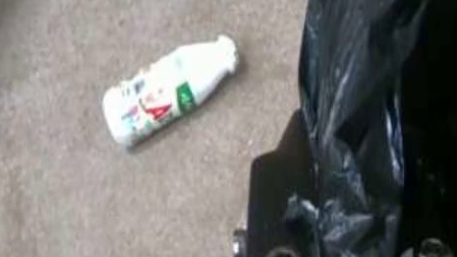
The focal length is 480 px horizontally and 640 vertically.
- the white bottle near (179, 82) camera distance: 0.496 meters.
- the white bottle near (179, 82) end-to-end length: 0.146 meters.
